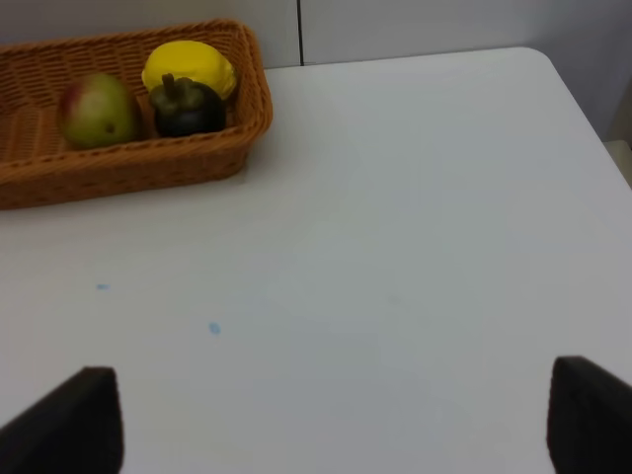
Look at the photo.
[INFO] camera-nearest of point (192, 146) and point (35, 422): point (35, 422)
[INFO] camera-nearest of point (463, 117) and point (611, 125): point (463, 117)
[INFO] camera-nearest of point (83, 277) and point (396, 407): point (396, 407)
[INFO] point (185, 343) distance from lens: 431 millimeters
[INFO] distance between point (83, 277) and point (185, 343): 109 millimeters
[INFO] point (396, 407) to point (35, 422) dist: 324 millimeters
